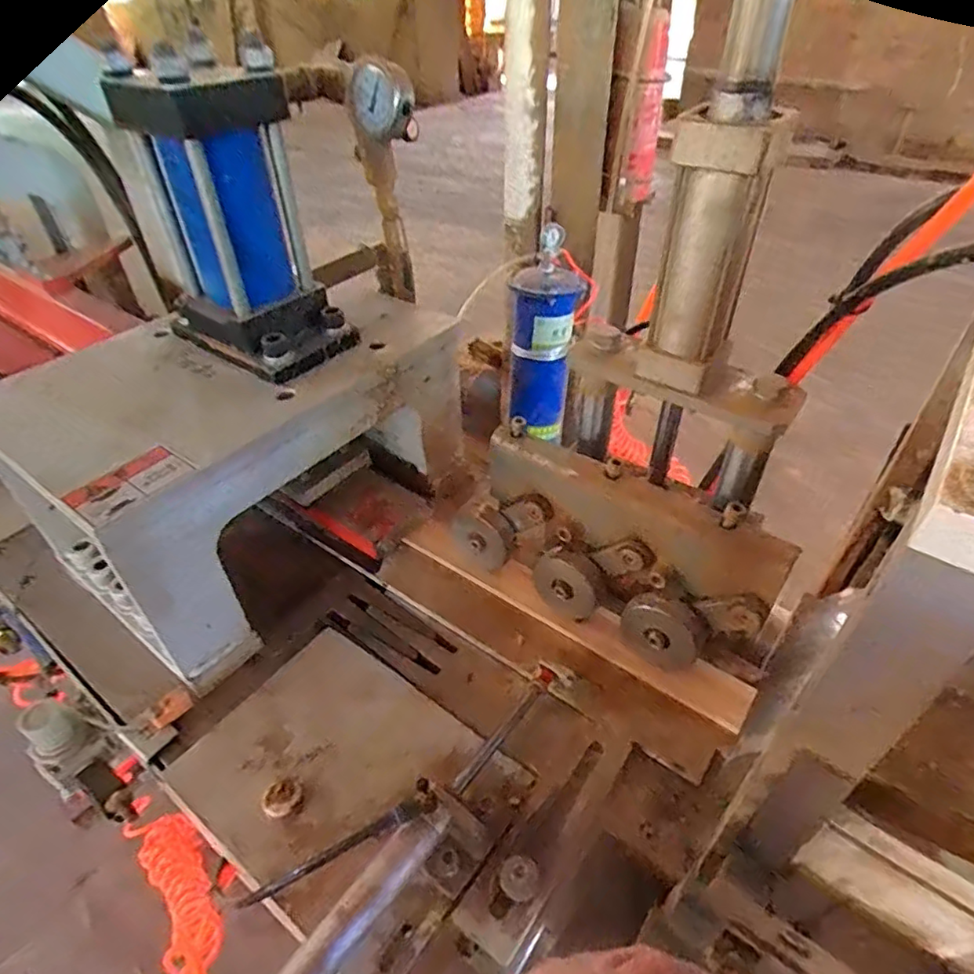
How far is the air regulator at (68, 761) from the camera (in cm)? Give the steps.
Edge pixels: (38, 700), (121, 823)
Actual size ≈ 15.3 cm
Size in pixels = sqrt((121 - 38)^2 + (823 - 700)^2) = 148 px
Focal length ≈ 600 px
Distance from the camera = focal length * actual size / size in pixels = 600 * 15.3 / 148 = 62.0 cm
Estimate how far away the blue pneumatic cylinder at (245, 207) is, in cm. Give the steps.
Edge pixels: (189, 31), (294, 378)
Actual size ≈ 35.8 cm
Size in pixels = sqrt((294 - 189)^2 + (378 - 31)^2) = 363 px
Distance from the camera = focal length * actual size / size in pixels = 600 * 35.8 / 363 = 59.2 cm
